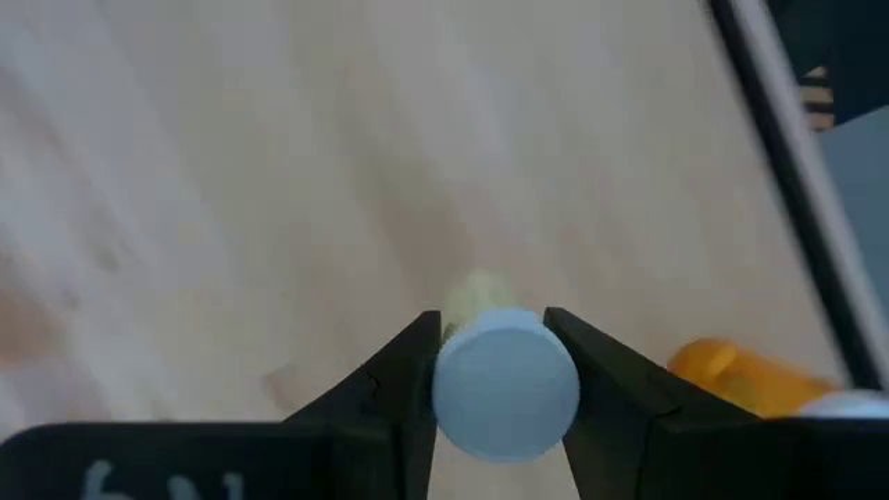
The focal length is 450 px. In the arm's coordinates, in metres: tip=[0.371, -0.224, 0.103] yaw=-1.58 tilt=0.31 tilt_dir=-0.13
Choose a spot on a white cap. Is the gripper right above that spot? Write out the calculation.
White cap: pixel (507, 386)
Spot straight below the gripper: (493, 329)
Gap right in the picture ≈ -0.002 m
Gap up in the picture ≈ -0.004 m
Picture right, in the arm's axes = (cos(yaw), sin(yaw)) = (cos(-1.58), sin(-1.58)) = (-0.009, -1.000)
Picture up, in the arm's axes = (-sin(yaw), cos(yaw)) = (1.000, -0.009)
Move = gap right × picture right + gap up × picture up = -0.002 × (-0.009, -1.000) + (-0.004) × (1.000, -0.009) = (-0.004, 0.002) m
Target = tip + move = (0.371, -0.224) + (-0.004, 0.002) = (0.367, -0.222) m
Length of the move = √((-0.004)² + 0.002²) = 0.004 m
Lined up (within 0.02 m)? 0.004 < 0.02, so yes
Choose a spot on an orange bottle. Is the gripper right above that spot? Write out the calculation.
Orange bottle: pixel (736, 375)
Spot straight below the gripper: (493, 329)
Gap right in the picture ≈ 0.100 m
Gap up in the picture ≈ -0.031 m
Picture right, in the arm's axes = (cos(yaw), sin(yaw)) = (cos(-1.58), sin(-1.58)) = (-0.009, -1.000)
Picture up, in the arm's axes = (-sin(yaw), cos(yaw)) = (1.000, -0.009)
Move = gap right × picture right + gap up × picture up = 0.100 × (-0.009, -1.000) + (-0.031) × (1.000, -0.009) = (-0.032, -0.100) m
Target = tip + move = (0.371, -0.224) + (-0.032, -0.100) = (0.339, -0.324) m
Length of the move = √((-0.032)² + (-0.100)²) = 0.105 m
Lined up (within 0.02 m)? 0.105 ≥ 0.02, so no
